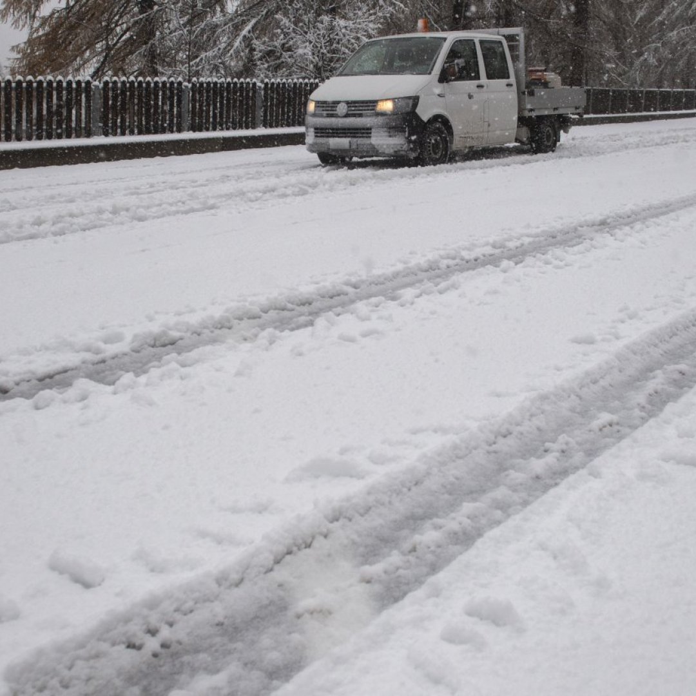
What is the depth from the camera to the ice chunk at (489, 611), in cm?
228.3
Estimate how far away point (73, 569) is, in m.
2.445
